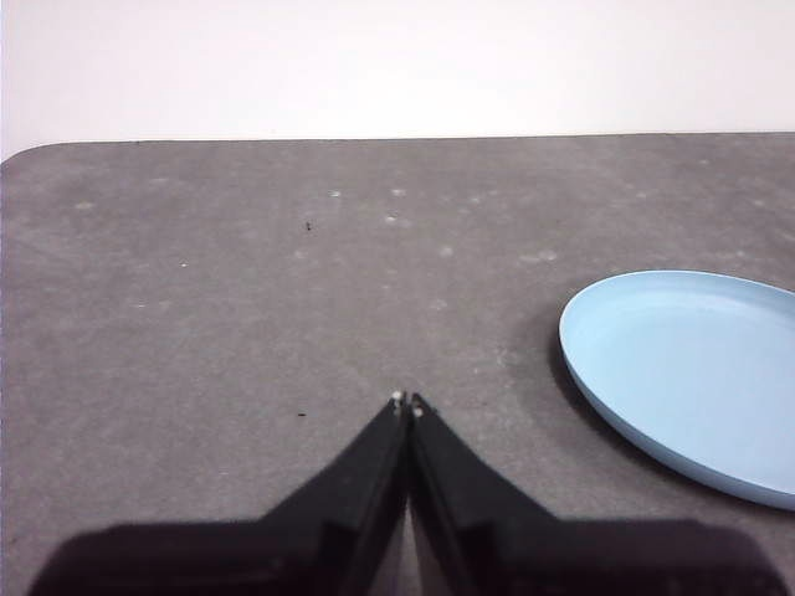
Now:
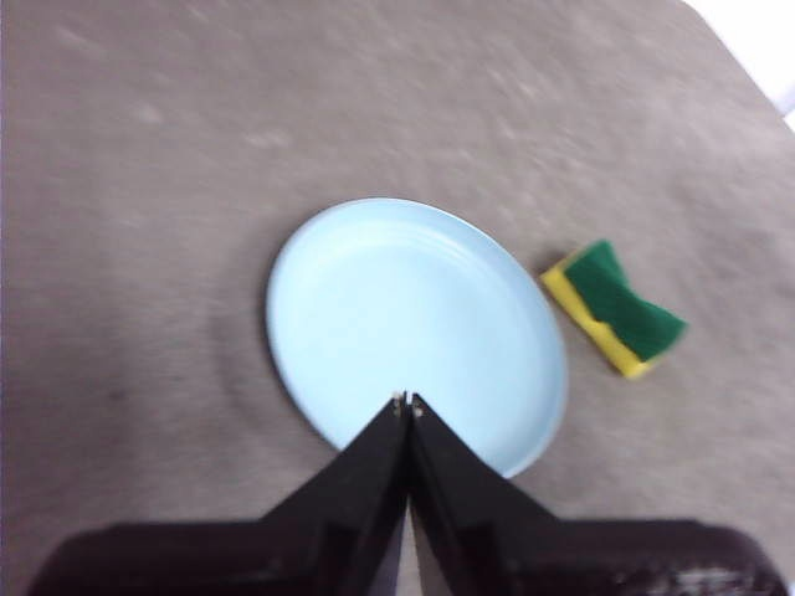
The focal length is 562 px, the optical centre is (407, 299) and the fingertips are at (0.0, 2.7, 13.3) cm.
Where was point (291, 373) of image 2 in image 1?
[601, 399]
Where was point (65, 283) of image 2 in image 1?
[393, 341]
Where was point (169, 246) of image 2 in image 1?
[469, 320]
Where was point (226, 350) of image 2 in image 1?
[527, 387]
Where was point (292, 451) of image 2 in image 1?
[606, 468]
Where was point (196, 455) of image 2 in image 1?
[508, 460]
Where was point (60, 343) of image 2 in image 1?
[389, 376]
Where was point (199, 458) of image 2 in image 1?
[511, 463]
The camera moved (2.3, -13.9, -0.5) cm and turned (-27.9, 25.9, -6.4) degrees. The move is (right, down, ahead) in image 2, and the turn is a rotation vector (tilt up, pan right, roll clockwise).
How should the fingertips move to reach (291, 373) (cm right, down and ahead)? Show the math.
Same point in image 1: (601, 399)
Lens distortion: small
With the camera's turn undone = (601, 399) rotated by (27.9, -25.9, 6.4) degrees = (340, 122)
Shift in y = 122 - 373 = -251 px
Pixels from centre = 122 - 299 = -177 px
Depth = (focal length × move down - pixels from centre × move ahead) / shift = (562 × (-13.9) - (-177) × (-0.5)) / (-251) = (-7811.8 - 88.5) / (-251) = -7900.3 / (-251) = 31.5 cm
Right of the camera = (x - centre x) × depth / focal length = (291 - 407) × 31.5 / 562 = -6.5 cm
Down from the camera = (y - centre y) × depth / focal length = (373 - 299) × 31.5 / 562 = 4.1 cm
Offset = (right, down, depth) - fingertips = (-6.5, 4.1, 31.5) - (0.0, 2.7, 13.3) = (-6.5, 1.4, 18.2) cm
Between the fingers? no
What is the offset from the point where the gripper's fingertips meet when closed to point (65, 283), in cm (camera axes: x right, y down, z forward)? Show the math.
Same point in image 1: (393, 341)
Lens distortion: small
With the camera's turn undone = (393, 341) rotated by (27.9, -25.9, 6.4) degrees = (108, 14)
Shift in y = 14 - 283 = -269 px
Pixels from centre = 14 - 299 = -285 px
Depth = (focal length × move down - pixels from centre × move ahead) / shift = (562 × (-13.9) - (-285) × (-0.5)) / (-269) = (-7811.8 - 142.5) / (-269) = -7954.3 / (-269) = 29.6 cm
Right of the camera ≈ -17.8 cm
Down from the camera ≈ -0.8 cm
Offset = (right, down, depth) - fingertips = (-17.8, -0.8, 29.6) - (0.0, 2.7, 13.3) = (-17.8, -3.5, 16.3) cm
Between the fingers? no
